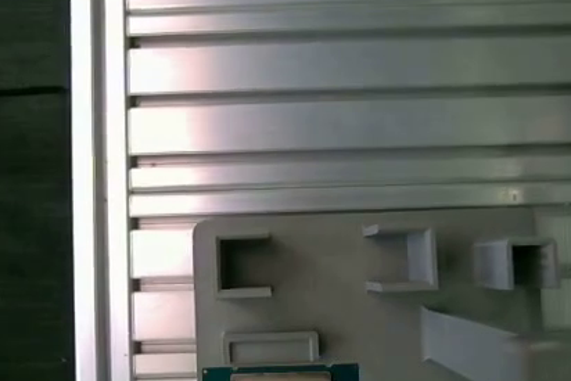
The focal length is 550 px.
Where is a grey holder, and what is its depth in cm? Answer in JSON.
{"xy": [509, 263], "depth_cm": 30.5}
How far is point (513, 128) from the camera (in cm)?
35.5
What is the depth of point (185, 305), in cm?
35.1
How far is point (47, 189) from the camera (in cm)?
119.0
